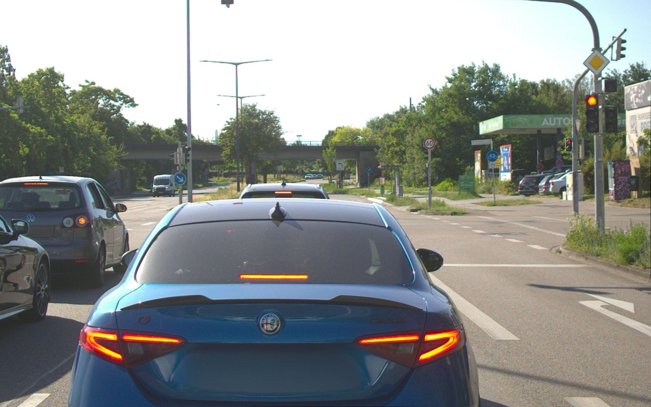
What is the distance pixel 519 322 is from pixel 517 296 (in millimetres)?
2850

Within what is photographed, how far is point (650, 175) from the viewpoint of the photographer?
5540 cm

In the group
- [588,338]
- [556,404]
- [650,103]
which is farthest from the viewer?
[650,103]

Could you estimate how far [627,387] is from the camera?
8.71 m

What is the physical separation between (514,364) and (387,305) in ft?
17.4

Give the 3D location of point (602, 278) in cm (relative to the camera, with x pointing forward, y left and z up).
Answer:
(1858, -446, -127)

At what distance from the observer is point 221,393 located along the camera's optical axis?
4.59 m

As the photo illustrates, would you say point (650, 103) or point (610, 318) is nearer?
point (610, 318)

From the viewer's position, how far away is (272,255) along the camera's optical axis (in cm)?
486

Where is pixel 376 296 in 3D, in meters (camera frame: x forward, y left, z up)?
(4.93, -0.23, -0.41)

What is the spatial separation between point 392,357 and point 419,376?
131mm

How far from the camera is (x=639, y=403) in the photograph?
8.16 m

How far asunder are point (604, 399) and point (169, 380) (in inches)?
181

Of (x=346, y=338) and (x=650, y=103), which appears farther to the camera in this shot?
(x=650, y=103)

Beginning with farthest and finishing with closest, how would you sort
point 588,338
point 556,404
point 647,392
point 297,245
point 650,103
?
point 650,103 > point 588,338 > point 647,392 > point 556,404 > point 297,245

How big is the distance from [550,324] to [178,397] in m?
8.68

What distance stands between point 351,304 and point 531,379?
4.62 meters

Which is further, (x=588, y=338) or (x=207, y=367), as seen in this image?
(x=588, y=338)

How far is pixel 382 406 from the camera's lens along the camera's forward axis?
4608 millimetres

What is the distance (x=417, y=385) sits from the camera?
182 inches

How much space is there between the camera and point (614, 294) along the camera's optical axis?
16.2m

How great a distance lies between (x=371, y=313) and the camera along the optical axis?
459cm

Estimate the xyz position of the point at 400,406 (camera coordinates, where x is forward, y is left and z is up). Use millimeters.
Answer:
(4613, -306, -817)
